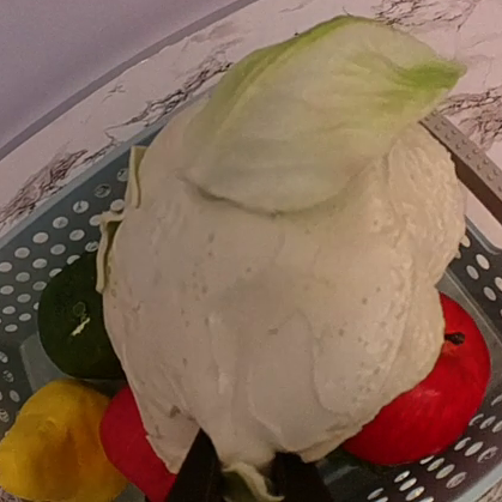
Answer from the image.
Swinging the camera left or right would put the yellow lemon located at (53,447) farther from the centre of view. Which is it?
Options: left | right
right
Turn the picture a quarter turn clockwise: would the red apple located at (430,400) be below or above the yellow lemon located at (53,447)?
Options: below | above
below
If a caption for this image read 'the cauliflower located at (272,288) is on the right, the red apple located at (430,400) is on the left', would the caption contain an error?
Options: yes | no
yes
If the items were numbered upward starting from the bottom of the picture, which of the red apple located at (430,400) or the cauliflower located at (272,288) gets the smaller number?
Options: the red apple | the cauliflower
the red apple
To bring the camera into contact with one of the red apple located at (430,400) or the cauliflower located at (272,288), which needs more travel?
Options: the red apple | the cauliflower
the red apple
